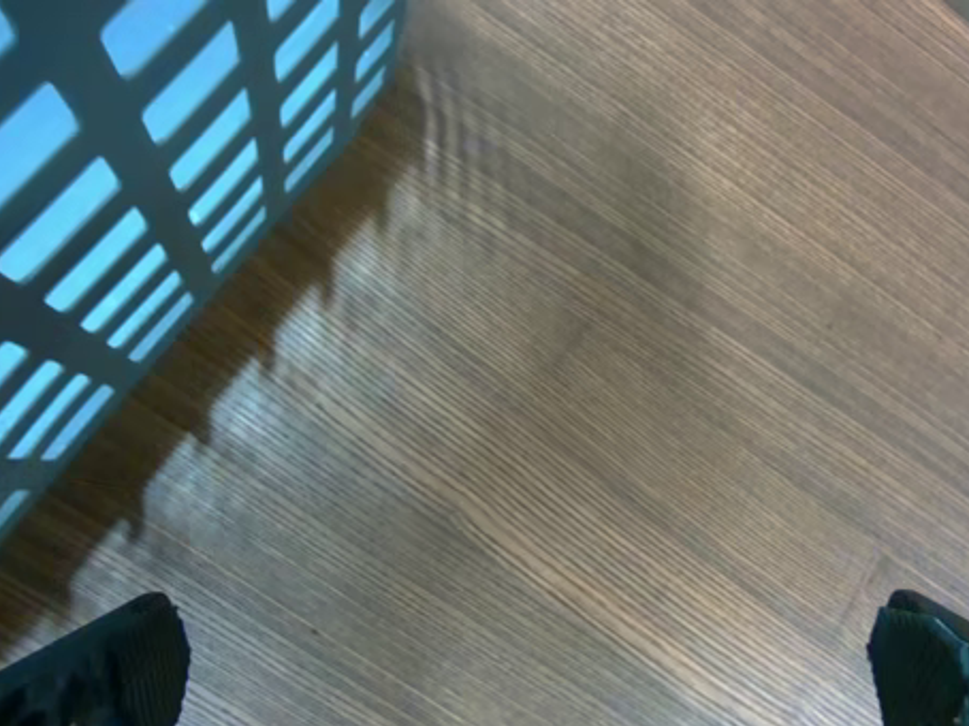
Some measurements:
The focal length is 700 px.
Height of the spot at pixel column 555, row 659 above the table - 0 cm
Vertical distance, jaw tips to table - 18 cm
